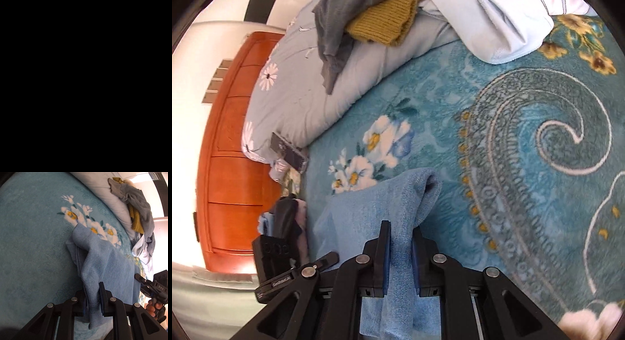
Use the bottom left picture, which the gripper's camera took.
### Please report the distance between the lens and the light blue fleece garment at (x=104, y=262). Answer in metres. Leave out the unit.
0.132

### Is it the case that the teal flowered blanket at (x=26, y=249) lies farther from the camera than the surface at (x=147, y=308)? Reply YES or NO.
NO.

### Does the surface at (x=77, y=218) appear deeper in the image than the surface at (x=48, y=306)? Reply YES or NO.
YES.

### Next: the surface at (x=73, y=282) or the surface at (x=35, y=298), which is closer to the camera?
surface at (x=35, y=298)

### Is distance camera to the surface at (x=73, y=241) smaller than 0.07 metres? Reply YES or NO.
NO.

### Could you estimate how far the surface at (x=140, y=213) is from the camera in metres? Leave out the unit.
0.249

